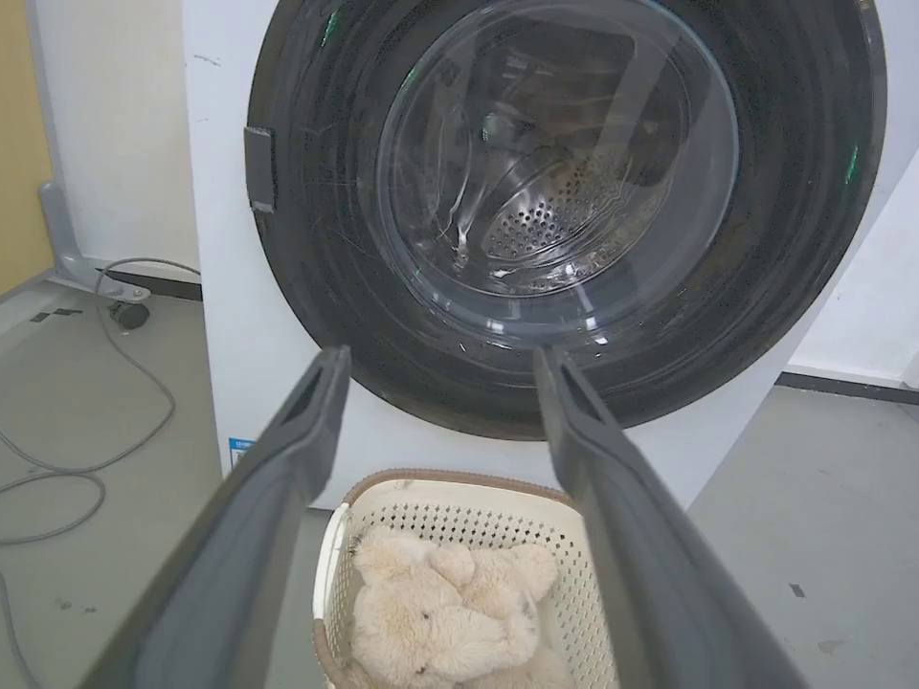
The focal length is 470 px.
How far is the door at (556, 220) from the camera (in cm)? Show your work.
Physical span ≈ 49.5 cm
Opposite edges: (256, 220), (859, 220)
Span in pixels = 859 - 256 = 603 px
Depth = focal length * physical span / span in pixels = 470 * 49.5 / 603 = 38.6 cm
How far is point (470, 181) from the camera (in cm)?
45.8
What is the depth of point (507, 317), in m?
0.516
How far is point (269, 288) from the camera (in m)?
0.453
